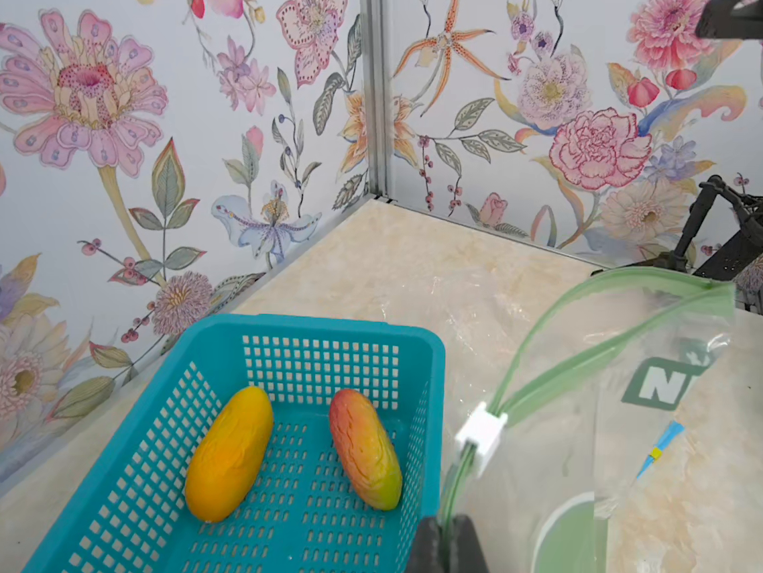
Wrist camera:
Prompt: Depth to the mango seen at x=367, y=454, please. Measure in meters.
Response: 0.418 m

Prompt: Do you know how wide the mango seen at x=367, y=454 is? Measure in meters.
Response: 0.048 m

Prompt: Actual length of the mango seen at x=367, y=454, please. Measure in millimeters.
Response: 119 mm

